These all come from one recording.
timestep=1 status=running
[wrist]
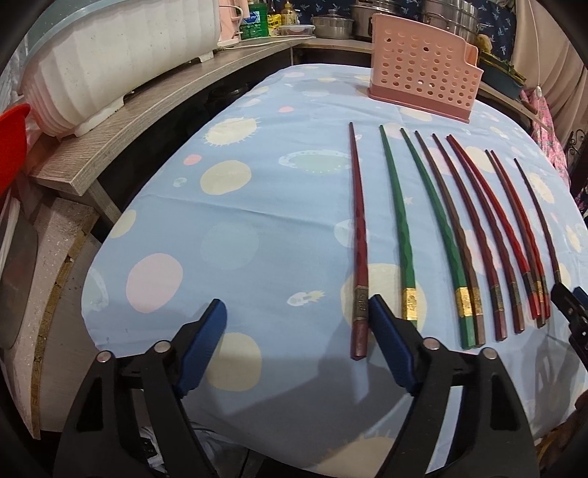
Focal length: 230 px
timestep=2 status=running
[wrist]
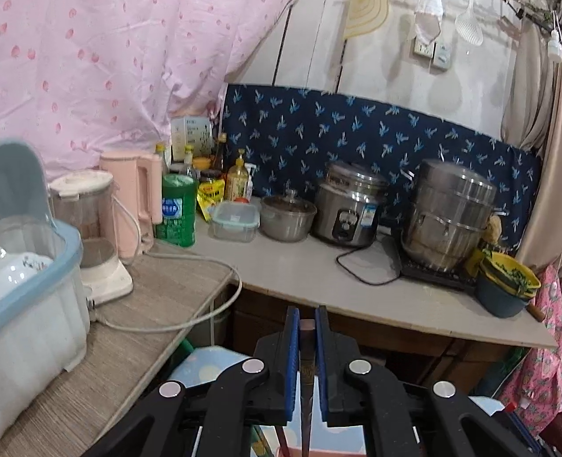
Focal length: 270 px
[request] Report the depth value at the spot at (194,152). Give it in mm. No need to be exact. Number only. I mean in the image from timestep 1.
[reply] 220
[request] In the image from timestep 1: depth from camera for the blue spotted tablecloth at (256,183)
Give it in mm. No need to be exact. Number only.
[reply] 181
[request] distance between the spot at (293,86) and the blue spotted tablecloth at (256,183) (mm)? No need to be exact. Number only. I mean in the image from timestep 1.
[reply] 258
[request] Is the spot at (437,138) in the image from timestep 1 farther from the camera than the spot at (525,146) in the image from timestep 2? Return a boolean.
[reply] false
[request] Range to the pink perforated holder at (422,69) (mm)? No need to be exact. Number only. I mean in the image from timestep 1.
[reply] 221
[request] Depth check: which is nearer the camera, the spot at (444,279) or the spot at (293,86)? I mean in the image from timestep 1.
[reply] spot at (444,279)
